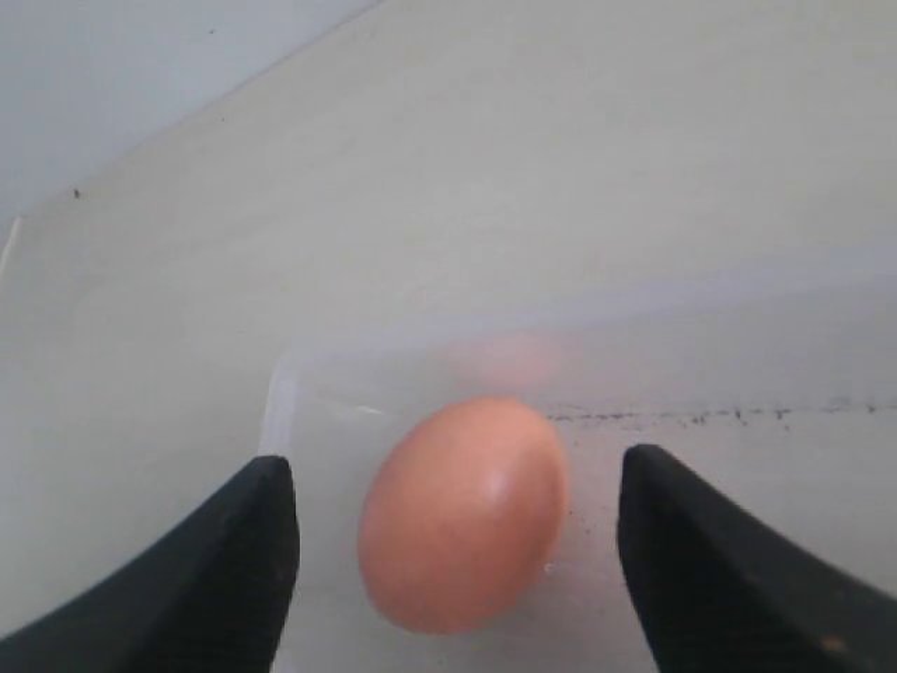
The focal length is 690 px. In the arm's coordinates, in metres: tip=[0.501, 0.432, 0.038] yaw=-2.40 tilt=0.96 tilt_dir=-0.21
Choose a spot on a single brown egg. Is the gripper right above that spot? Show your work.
Single brown egg: pixel (463, 512)
Going straight down, the gripper lands at: (556, 517)
Offset right in the image ≈ -0.015 m
Offset up in the image ≈ 0.000 m
Image right, in the arm's axes = (cos(yaw), sin(yaw)) = (cos(-2.40), sin(-2.40)) = (-0.737, -0.675)
Image up, in the arm's axes = (-sin(yaw), cos(yaw)) = (0.675, -0.737)
Move = offset right × image right + offset up × image up = -0.015 × (-0.737, -0.675) + 0.000 × (0.675, -0.737) = (0.011, 0.010) m
Goal = tip + move = (0.501, 0.432) + (0.011, 0.010) = (0.512, 0.442) m
Distance to move = √(0.011² + 0.010²) = 0.015 m
Lined up (within 0.02 m)? 0.015 < 0.02, so yes
